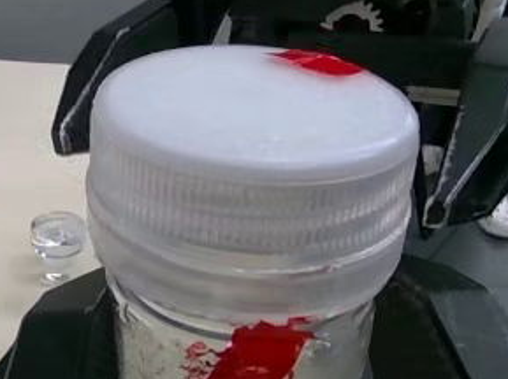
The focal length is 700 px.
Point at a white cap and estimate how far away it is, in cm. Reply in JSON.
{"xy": [252, 174], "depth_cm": 6.3}
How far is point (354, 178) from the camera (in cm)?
6.5
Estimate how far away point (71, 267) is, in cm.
35.8
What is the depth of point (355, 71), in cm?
8.5
